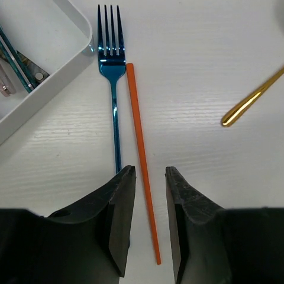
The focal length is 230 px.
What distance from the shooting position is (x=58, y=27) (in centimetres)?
20.6

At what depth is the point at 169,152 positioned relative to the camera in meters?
0.218

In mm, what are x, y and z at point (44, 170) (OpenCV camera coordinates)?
(-85, 25, 208)

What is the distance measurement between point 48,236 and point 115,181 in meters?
0.070

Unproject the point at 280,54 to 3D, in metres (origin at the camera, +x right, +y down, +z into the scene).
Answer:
(0.142, -0.091, 0.228)

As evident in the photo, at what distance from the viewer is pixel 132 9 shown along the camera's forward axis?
0.702ft

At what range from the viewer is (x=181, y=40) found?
21.8 centimetres

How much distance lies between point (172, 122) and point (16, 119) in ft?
0.429

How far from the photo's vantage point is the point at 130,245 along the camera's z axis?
8.49 inches

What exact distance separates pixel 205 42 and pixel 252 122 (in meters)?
0.092

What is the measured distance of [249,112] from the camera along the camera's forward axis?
22.6 centimetres

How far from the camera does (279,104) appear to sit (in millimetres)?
229

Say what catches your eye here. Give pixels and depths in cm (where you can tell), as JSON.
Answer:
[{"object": "blue fork", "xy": [113, 88], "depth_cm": 20.9}, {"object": "gold spoon", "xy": [275, 77], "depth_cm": 22.4}, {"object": "orange stick", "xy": [141, 153], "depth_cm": 21.3}, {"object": "tray", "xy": [80, 44]}]

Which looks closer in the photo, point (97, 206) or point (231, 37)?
point (97, 206)

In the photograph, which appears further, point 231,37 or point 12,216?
point 231,37

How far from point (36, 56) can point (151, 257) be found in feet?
0.683

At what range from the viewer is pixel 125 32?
0.213 meters

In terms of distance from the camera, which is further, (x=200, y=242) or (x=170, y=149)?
(x=170, y=149)
